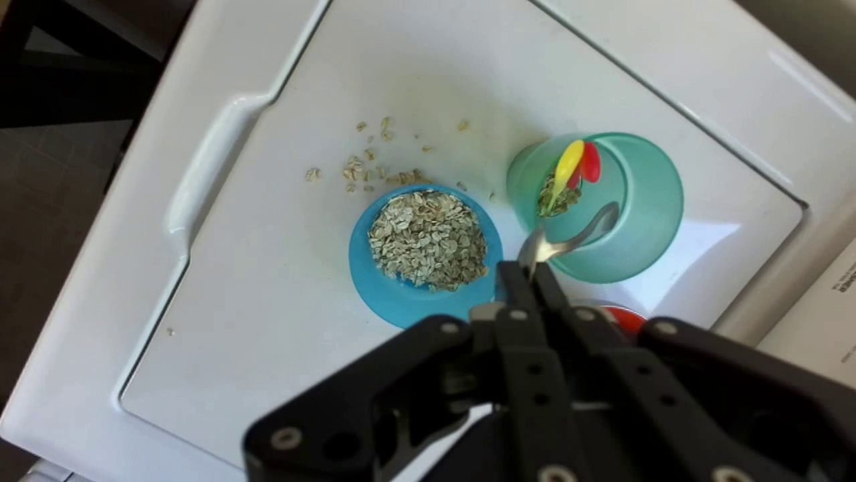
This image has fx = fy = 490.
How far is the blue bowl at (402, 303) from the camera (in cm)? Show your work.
Actual size ~ 12.1 cm
Edge pixels: (349, 265), (501, 243)
Size in pixels = sqrt((501 - 349)**2 + (265 - 243)**2) = 154 px
Distance from the camera = focal length * actual size / size in pixels = 490 * 12.1 / 154 = 38.5 cm
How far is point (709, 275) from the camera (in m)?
0.450
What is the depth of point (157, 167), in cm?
41.0
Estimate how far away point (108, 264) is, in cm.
43.3
